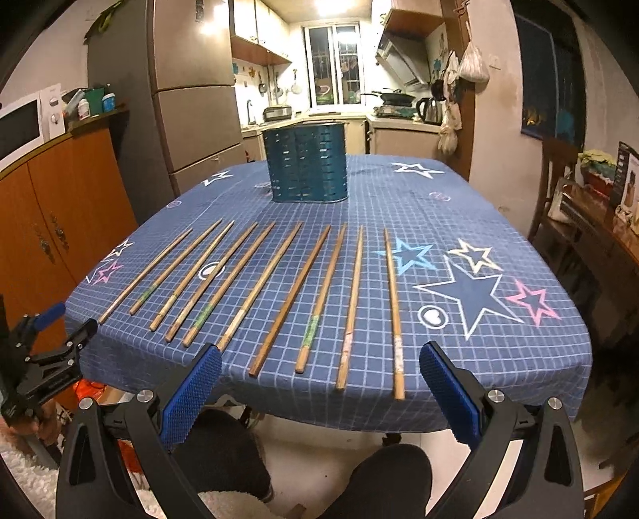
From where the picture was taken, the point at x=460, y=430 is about 0.062 m away.
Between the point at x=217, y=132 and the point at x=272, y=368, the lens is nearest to the point at x=272, y=368.
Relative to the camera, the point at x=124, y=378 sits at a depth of 0.245 m.
